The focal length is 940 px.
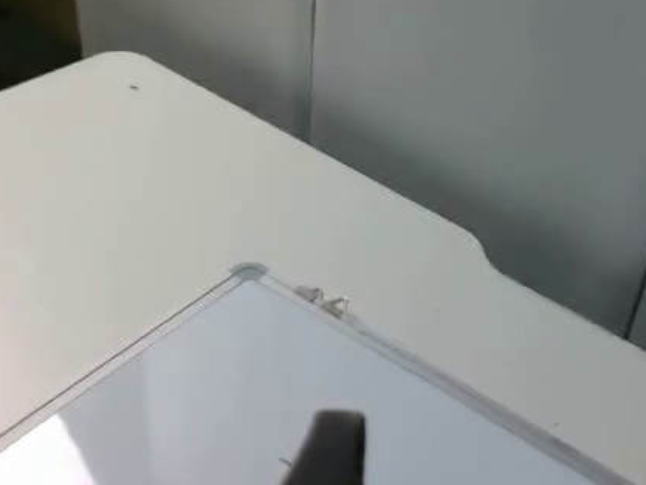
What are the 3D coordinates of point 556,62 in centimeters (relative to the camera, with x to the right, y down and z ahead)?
(19.0, -14.6, 75.9)

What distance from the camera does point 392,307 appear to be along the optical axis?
2.521ft

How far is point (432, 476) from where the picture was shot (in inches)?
24.85

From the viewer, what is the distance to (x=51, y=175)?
876 mm

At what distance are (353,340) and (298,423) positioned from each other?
0.095 m

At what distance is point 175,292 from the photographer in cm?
76.3

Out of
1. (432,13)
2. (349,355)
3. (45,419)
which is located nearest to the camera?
(45,419)

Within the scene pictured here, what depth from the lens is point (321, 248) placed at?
0.822 m

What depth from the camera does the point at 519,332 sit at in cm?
75.6

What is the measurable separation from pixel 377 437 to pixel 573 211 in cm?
29.2

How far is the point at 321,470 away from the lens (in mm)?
97

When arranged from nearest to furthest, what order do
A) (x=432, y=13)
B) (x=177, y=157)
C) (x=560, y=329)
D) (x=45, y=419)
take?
(x=45, y=419) → (x=560, y=329) → (x=432, y=13) → (x=177, y=157)

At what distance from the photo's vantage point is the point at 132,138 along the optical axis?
0.934m

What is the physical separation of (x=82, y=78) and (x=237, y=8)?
0.181 m

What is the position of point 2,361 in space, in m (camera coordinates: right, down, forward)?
(-0.229, 0.085, 0.694)

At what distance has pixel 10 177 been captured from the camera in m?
0.869

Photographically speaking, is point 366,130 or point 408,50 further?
point 366,130

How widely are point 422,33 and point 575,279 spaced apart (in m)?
0.263

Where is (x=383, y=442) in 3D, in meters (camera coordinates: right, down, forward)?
(0.042, 0.138, 0.651)

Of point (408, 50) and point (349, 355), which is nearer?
point (349, 355)

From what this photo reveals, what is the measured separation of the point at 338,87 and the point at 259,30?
0.369 ft

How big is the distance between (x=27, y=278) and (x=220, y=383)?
0.639 feet

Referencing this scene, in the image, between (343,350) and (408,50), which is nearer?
(343,350)
